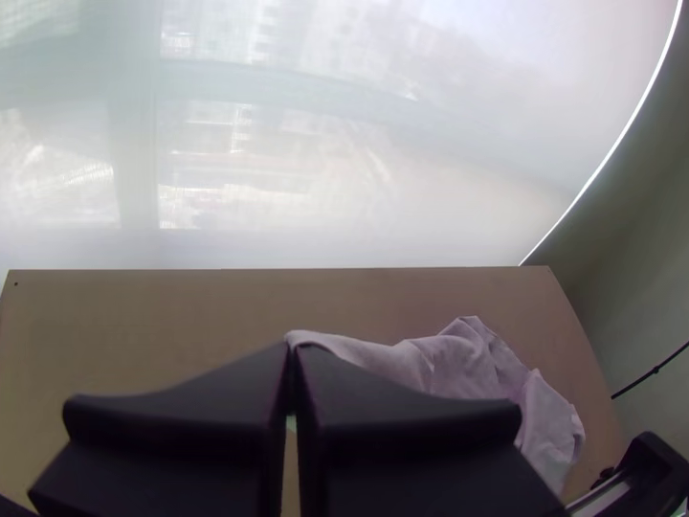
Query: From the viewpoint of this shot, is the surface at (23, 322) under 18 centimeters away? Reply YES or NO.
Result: NO
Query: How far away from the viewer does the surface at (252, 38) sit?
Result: Roughly 38.7 centimeters from the viewpoint.
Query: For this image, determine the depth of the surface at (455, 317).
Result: The depth is 55.4 centimeters.
